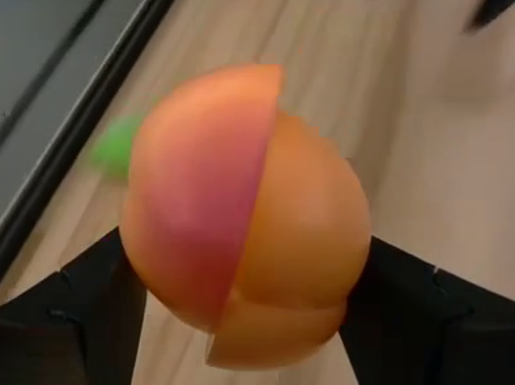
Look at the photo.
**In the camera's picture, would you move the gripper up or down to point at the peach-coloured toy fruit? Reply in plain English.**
Shift up.

